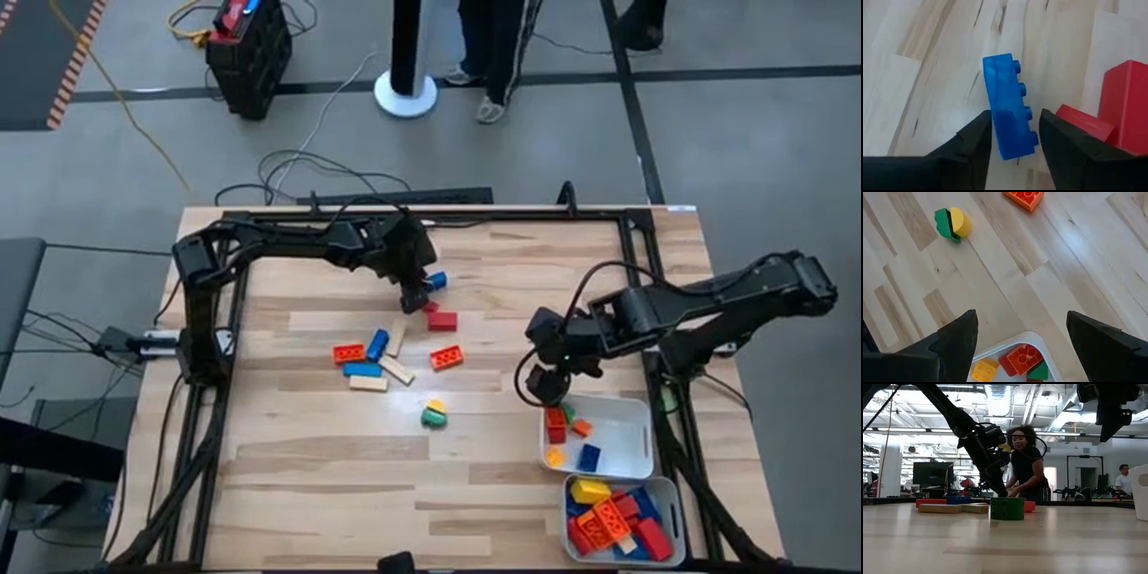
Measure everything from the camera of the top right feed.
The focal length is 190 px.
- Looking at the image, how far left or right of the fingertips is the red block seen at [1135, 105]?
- Around 8.1 centimeters to the right.
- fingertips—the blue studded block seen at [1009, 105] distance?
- I estimate 0.9 centimeters.
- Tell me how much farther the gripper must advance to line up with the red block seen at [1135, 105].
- Around 1.5 centimeters forward.
